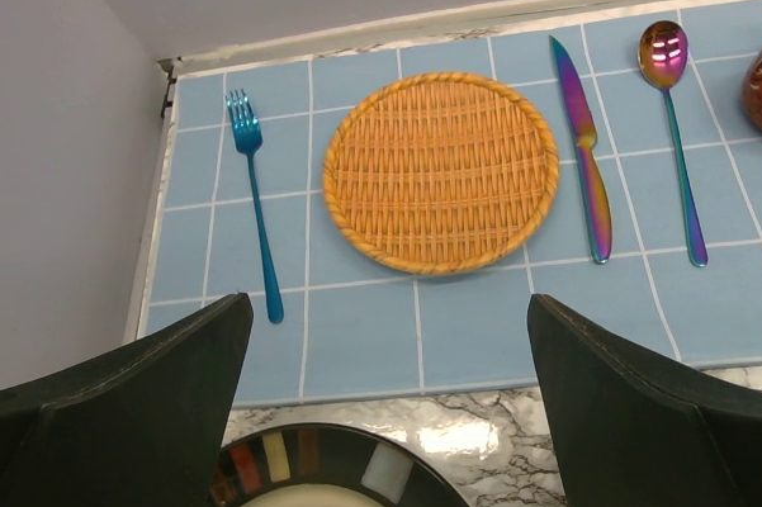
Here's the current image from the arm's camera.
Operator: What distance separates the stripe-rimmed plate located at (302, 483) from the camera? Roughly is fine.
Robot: Approximately 284 mm
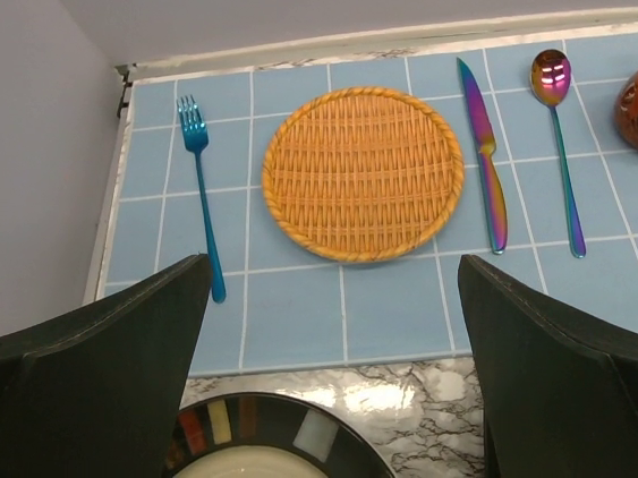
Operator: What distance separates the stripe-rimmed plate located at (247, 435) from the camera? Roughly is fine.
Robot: Approximately 292 mm
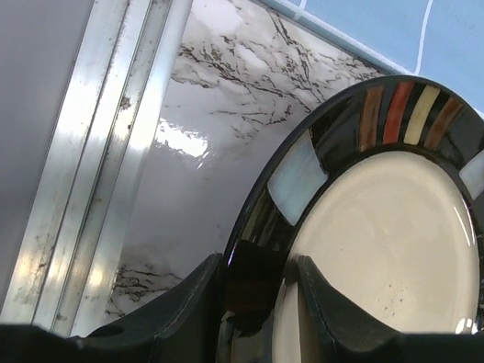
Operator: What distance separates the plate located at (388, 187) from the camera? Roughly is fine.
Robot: Approximately 179 mm
